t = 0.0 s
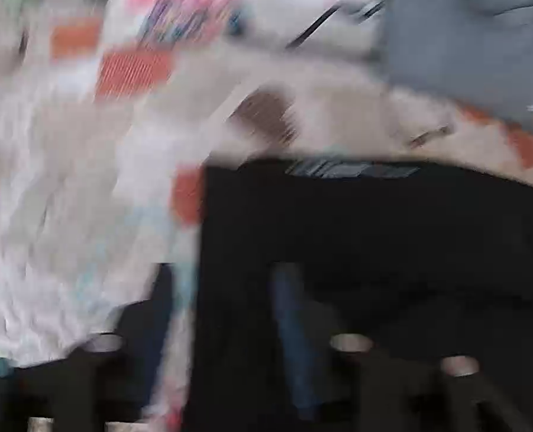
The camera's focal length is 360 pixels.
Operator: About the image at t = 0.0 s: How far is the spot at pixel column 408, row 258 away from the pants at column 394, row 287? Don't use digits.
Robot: three centimetres
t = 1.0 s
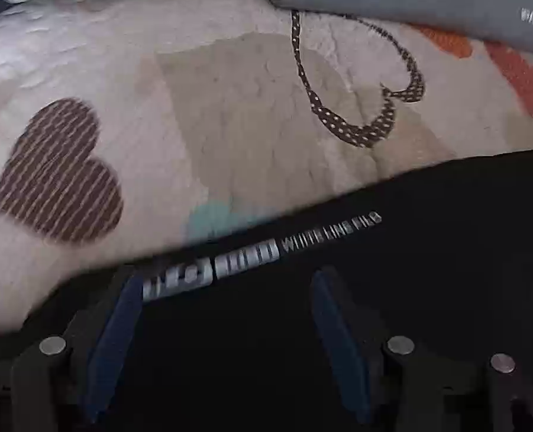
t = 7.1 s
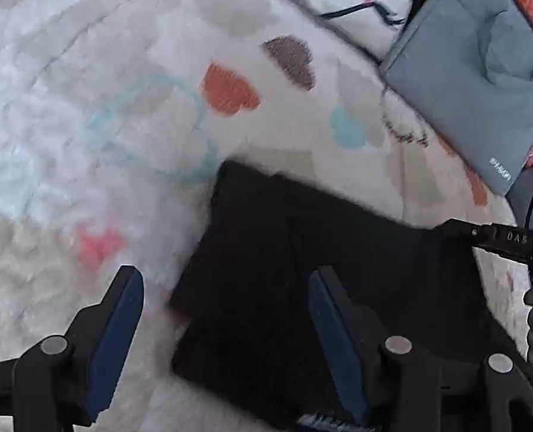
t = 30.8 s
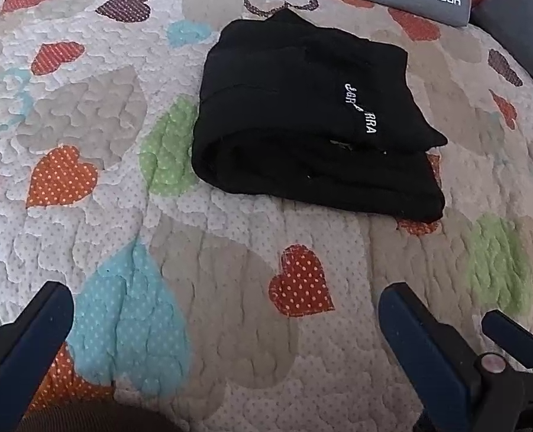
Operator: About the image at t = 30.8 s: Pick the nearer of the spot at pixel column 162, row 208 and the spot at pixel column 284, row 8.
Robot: the spot at pixel column 162, row 208
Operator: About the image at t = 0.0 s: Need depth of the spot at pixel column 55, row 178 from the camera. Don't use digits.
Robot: twenty-nine centimetres
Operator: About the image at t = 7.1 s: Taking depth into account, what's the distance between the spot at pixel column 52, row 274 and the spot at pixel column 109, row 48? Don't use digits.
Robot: eighteen centimetres
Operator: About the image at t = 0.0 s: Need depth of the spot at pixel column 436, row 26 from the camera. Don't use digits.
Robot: forty-three centimetres
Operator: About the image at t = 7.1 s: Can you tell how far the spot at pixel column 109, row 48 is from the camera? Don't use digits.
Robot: twenty-three centimetres
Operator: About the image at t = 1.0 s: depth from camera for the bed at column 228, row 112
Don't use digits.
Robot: twenty centimetres
